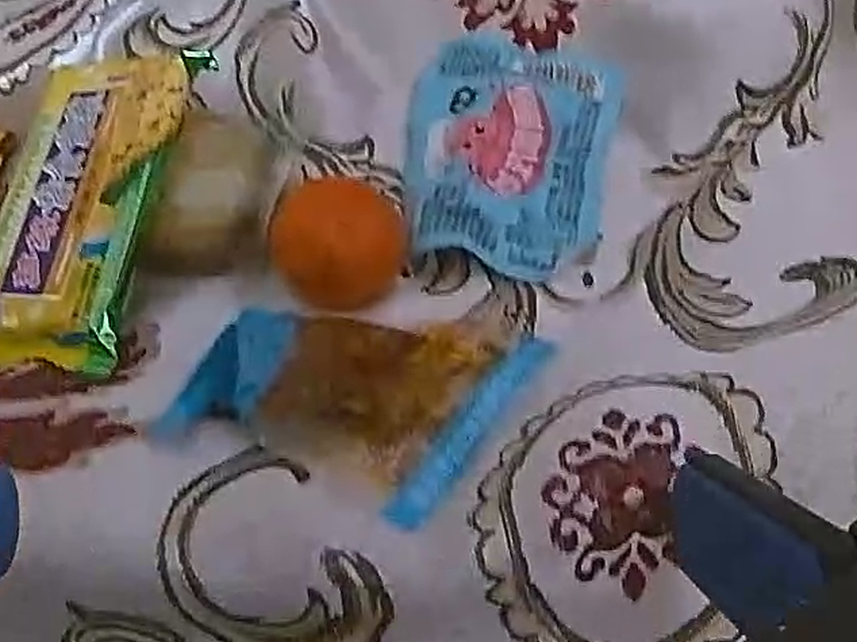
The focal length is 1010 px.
- Which side of the photo, top or bottom, should a crop start from so that the light blue packet at (508, 134) disappears before the orange ball?
- top
- One person says the orange ball is left of the light blue packet at (508, 134) in the camera view; another says right. Which word did the mistaken person use: right or left?
- right
- Would moving the orange ball a bit to the right, as the camera sees it, bring it sideways closer to the light blue packet at (508, 134)?
- yes
